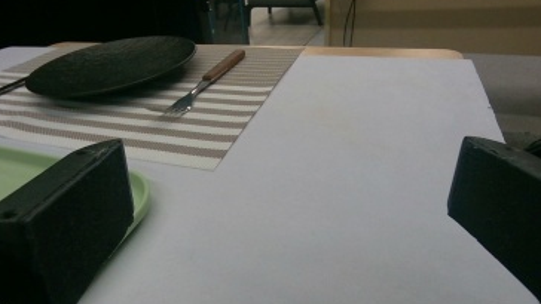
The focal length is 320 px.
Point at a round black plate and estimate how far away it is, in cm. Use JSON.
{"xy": [106, 67], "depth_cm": 44.2}
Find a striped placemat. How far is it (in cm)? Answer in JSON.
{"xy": [188, 141], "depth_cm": 28.2}
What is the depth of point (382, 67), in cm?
38.0
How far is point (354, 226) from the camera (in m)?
0.19
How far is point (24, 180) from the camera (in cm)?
24.7
